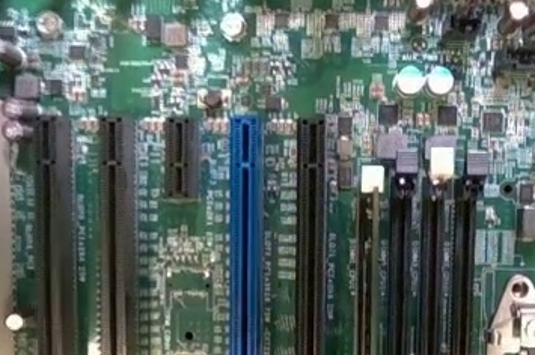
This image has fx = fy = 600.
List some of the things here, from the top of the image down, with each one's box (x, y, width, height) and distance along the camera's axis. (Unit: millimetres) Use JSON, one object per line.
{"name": "silver capacitor", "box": [497, 0, 33, 36], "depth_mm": 178}
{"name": "black expansion slot", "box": [164, 117, 38, 83], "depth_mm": 185}
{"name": "white plastic connector", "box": [428, 146, 27, 36], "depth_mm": 175}
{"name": "white plastic connector", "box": [360, 164, 24, 30], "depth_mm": 178}

